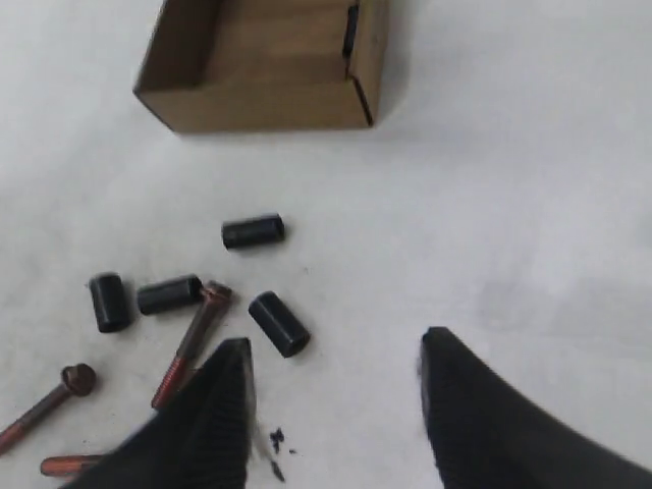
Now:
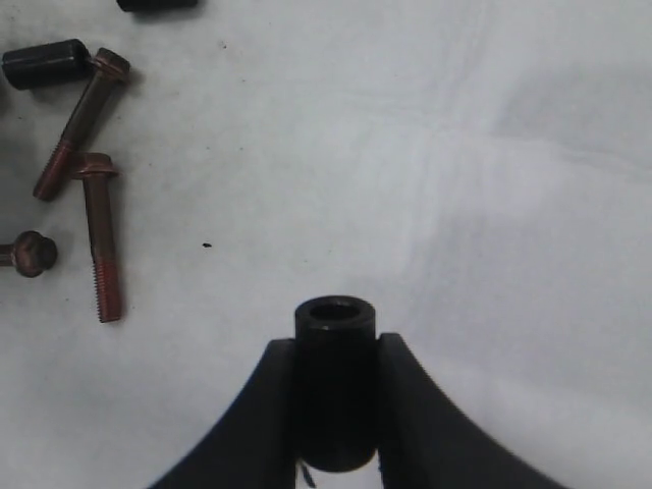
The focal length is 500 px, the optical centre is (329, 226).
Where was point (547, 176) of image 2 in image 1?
[609, 373]
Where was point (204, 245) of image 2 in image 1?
[289, 448]
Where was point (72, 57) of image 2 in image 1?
[189, 289]
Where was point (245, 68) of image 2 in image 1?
[321, 286]
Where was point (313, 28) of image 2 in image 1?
[376, 249]
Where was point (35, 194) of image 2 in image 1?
[152, 404]
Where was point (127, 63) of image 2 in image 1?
[230, 290]
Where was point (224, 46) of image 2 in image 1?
[305, 269]
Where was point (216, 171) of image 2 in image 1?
[299, 377]
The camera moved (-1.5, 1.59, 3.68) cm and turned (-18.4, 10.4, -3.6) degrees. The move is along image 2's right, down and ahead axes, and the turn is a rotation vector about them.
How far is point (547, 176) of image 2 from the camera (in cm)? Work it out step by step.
Same point in image 1: (609, 373)
Lens distortion: small
Corrected for the turn = (609, 373) rotated by (18.4, -10.4, 3.6) degrees = (487, 216)
Parallax in x = 487 - 547 = -60 px
Pixels from centre = 487 - 329 = 158 px
Depth = (focal length × move right - pixels from centre × move ahead) / parallax = (500 × (-1.5) - 158 × 3.68) / (-60) = (-750 - 581.44) / (-60) = -1331.44 / (-60) = 22.2 cm
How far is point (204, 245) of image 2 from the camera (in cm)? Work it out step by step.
Same point in image 1: (289, 448)
Lens distortion: small
Corrected for the turn = (289, 448) rotated by (18.4, -10.4, 3.6) degrees = (193, 273)
Parallax in y = 273 - 245 = 28 px
Pixels from centre = 273 - 226 = 47 px
Depth = (focal length × move down - pixels from centre × move ahead) / parallax = (500 × 1.59 - 47 × 3.68) / 28 = (795 - 172.96) / 28 = 622.04 / 28 = 22.2 cm
